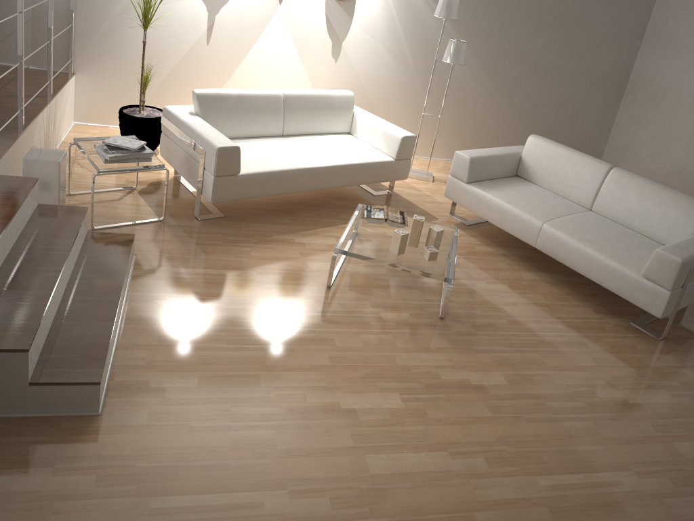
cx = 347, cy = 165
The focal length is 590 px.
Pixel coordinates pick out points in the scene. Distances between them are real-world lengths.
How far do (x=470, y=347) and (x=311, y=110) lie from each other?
239cm

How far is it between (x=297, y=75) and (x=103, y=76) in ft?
5.63

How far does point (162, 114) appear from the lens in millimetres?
4325

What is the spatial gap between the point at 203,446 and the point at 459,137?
14.7ft

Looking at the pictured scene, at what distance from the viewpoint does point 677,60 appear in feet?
18.9

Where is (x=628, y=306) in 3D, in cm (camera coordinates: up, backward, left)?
(-93, -394, -187)

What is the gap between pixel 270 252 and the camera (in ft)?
12.3

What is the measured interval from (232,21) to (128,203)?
203 cm

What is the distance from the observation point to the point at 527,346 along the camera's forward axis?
10.8ft

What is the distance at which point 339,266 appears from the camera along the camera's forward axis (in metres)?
3.72

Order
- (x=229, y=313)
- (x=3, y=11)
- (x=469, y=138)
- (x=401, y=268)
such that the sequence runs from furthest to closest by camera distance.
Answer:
1. (x=469, y=138)
2. (x=3, y=11)
3. (x=401, y=268)
4. (x=229, y=313)

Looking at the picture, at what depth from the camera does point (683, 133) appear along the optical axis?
5.60 meters

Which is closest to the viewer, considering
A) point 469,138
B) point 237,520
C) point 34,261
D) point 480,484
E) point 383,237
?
point 237,520

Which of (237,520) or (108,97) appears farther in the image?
(108,97)

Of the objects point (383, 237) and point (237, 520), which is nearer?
point (237, 520)

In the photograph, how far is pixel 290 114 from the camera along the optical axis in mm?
4716

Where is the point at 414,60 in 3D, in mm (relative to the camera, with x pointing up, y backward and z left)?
(1023, -5764, -655)

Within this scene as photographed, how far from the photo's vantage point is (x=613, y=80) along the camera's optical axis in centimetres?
633

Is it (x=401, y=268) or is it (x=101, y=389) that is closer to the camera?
(x=101, y=389)

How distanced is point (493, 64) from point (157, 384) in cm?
457

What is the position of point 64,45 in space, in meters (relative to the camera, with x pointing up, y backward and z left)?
(1.02, -5.04, 2.41)

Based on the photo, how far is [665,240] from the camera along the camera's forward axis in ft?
13.0

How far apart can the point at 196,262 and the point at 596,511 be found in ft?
7.62
